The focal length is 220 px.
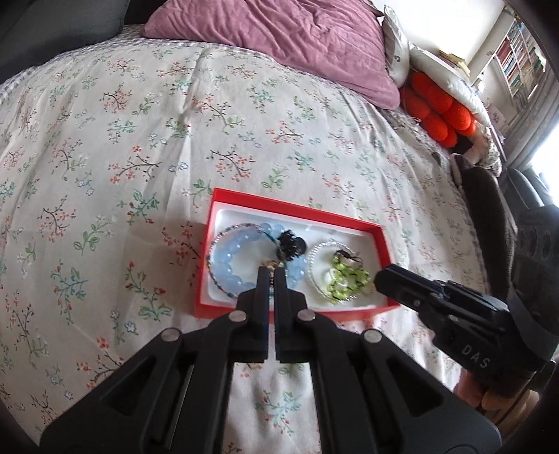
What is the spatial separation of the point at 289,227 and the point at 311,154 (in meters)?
0.163

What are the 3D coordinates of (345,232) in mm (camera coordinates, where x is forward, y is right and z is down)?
(208, 76, 13)

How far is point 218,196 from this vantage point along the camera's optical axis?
0.169 m

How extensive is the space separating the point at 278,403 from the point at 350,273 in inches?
5.55

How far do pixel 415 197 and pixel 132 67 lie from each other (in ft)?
1.955

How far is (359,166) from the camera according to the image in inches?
13.31

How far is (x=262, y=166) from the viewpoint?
0.258 meters

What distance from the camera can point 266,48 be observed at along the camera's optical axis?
1.358 ft

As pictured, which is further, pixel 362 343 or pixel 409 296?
pixel 409 296

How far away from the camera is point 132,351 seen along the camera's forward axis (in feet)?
0.383

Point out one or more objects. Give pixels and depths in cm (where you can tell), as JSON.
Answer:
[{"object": "purple pillow", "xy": [296, 38], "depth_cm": 41.2}, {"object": "red box", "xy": [293, 209], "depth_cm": 18.5}, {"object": "green bead bracelet", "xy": [346, 275]}, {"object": "black ornament", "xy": [289, 244], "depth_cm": 16.0}, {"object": "pale blue bead bracelet", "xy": [226, 265]}, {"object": "flowered bedspread", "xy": [104, 175], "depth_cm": 17.5}]

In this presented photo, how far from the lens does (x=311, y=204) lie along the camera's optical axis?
0.863 ft

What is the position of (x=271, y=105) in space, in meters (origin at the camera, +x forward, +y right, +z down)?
(0.304, 0.002, -0.179)

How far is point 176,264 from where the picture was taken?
17.0 centimetres

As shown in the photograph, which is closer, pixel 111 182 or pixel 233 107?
pixel 111 182

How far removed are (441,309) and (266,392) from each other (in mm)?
152

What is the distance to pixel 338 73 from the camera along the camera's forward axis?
0.486 meters

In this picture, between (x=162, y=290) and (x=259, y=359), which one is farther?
(x=162, y=290)
